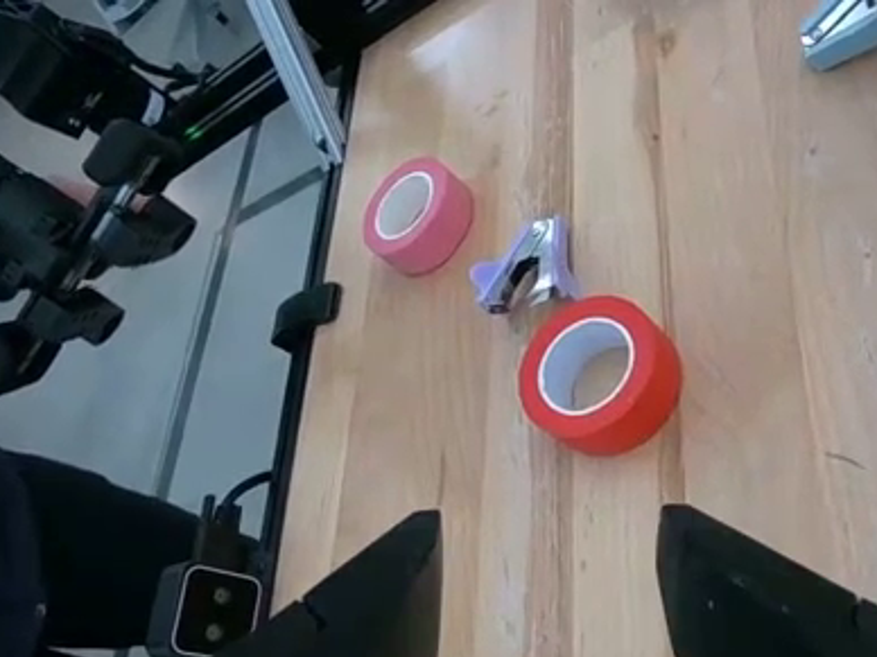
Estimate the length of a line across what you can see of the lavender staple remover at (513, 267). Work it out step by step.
True span ~ 4.6 cm
Endpoints: (471, 277), (567, 255)
Span in the image = sqrt((567 - 471)**2 + (277 - 255)**2) = 98 px
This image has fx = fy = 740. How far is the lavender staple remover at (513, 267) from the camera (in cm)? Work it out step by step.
Distance from the camera = focal length * true span / span in the image = 740 * 4.6 / 98 = 34.7 cm
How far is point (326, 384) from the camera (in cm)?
42.8
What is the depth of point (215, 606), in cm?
36.4
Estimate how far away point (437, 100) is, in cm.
46.6
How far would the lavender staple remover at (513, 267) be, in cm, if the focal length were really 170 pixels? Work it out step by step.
Distance from the camera = focal length * true span / span in the image = 170 * 4.6 / 98 = 8.0 cm
